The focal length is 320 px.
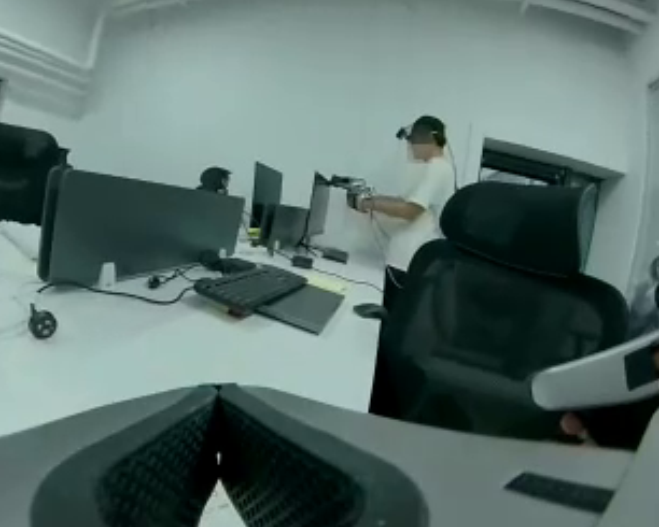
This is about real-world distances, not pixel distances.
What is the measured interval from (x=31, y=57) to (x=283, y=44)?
2.409 meters

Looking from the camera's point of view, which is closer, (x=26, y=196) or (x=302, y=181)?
(x=26, y=196)

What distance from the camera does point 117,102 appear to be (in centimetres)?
269.3

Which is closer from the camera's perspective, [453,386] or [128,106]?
[453,386]

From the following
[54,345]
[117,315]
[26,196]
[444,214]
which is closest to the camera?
[54,345]

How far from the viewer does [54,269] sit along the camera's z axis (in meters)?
0.459

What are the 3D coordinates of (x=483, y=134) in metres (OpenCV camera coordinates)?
(1.174, -0.904, 2.357)

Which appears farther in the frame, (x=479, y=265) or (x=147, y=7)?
(x=147, y=7)

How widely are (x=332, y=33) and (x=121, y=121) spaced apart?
228.7 centimetres

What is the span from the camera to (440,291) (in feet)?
2.436

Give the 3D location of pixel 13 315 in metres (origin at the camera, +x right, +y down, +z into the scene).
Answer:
(-0.488, 0.101, 0.359)

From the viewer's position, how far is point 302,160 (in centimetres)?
253.6

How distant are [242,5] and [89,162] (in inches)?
93.25

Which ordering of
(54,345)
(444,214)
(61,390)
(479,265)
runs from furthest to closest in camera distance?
(444,214) → (479,265) → (54,345) → (61,390)

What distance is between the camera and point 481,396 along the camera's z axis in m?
0.545

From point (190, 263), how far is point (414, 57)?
2408 millimetres

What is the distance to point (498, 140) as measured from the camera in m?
2.346

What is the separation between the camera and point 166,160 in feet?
8.790

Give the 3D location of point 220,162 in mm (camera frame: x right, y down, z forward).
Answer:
(-908, -882, 2619)

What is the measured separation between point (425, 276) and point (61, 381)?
747 mm

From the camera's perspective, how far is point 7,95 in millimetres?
1922

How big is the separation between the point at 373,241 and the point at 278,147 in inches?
41.83

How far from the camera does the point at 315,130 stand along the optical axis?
2497mm
